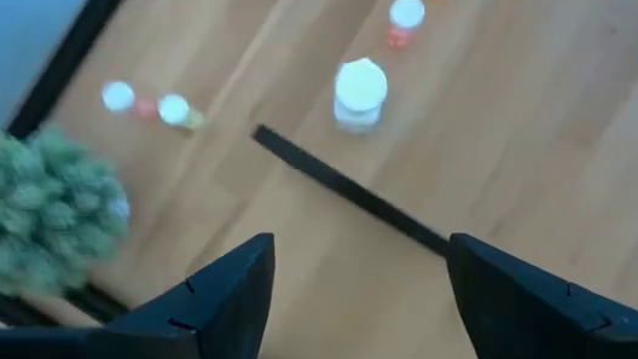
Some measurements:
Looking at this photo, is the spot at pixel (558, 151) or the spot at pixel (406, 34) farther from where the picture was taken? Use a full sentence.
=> In terms of distance to the camera, between the spot at pixel (558, 151) and the spot at pixel (406, 34) the larger belongs to the spot at pixel (558, 151).
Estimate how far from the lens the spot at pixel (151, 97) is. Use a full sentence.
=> In camera coordinates, the spot at pixel (151, 97) has a depth of 434mm.
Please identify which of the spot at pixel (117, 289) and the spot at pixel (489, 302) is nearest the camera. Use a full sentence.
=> Out of the spot at pixel (117, 289) and the spot at pixel (489, 302), closest to the camera is the spot at pixel (489, 302).
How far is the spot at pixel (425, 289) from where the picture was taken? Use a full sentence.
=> Along the camera's viewing axis, the spot at pixel (425, 289) is 419mm out.
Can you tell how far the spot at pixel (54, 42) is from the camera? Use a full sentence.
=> In camera coordinates, the spot at pixel (54, 42) has a depth of 439mm.
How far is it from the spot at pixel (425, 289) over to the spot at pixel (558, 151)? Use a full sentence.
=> The actual distance between the spot at pixel (425, 289) and the spot at pixel (558, 151) is close to 208mm.
